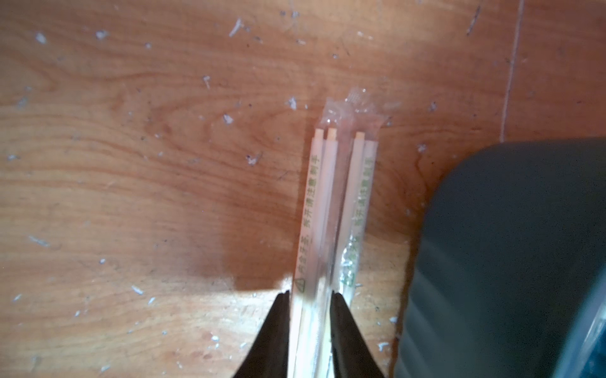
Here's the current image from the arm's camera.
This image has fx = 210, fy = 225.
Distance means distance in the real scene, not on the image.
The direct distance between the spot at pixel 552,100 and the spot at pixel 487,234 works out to 3.6 inches.
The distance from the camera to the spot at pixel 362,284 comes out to 4.4 inches.
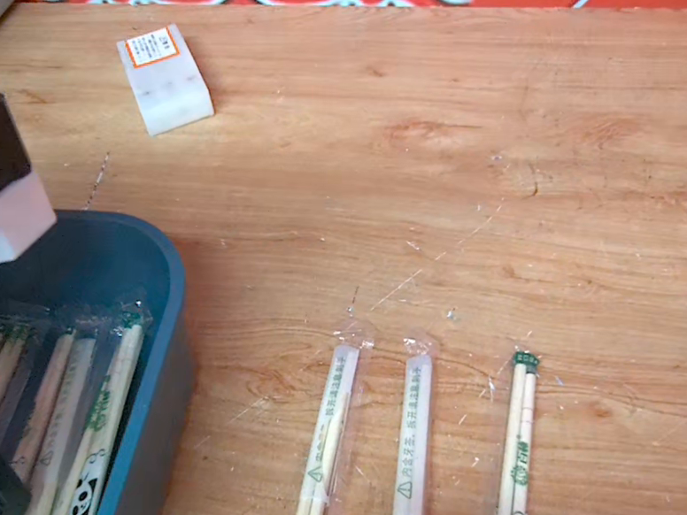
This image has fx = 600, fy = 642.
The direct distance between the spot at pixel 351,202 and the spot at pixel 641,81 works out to 8.5 inches.
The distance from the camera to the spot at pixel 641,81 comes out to 16.7 inches.
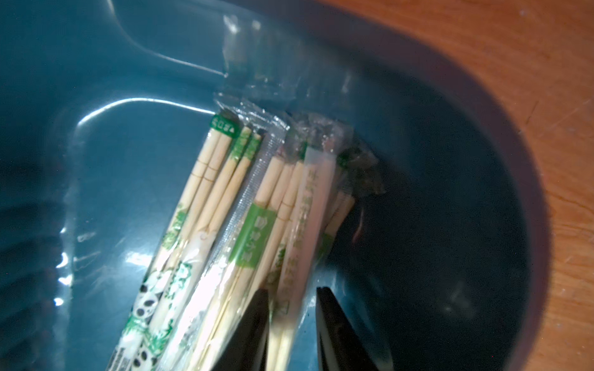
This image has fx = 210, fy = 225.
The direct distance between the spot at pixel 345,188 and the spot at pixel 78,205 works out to 4.7 inches.
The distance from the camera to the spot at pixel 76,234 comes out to 3.7 inches.
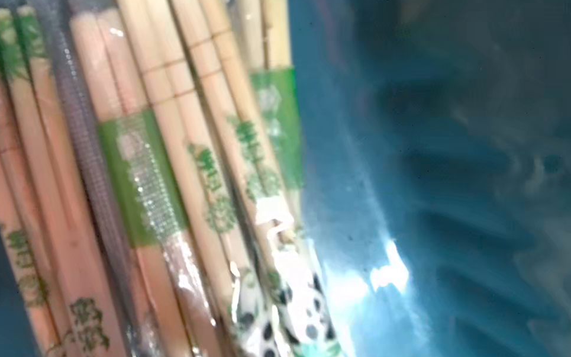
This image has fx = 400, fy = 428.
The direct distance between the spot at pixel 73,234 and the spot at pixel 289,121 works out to 2.1 inches.
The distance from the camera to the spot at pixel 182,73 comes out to 3.2 inches.
